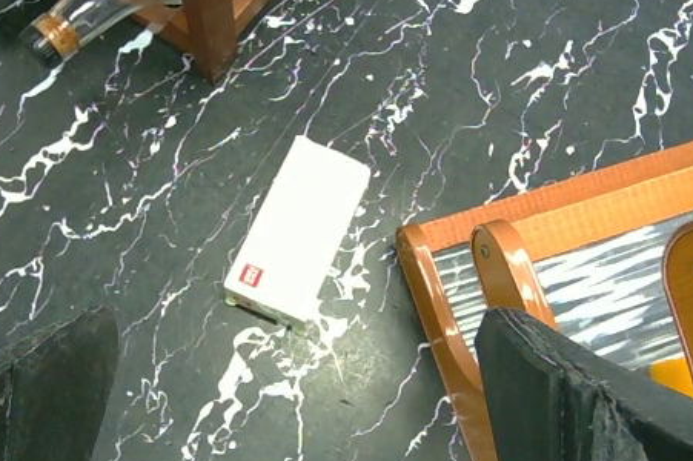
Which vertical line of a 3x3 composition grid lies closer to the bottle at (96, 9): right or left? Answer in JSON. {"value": "left"}
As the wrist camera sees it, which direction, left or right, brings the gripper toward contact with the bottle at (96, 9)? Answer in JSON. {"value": "left"}
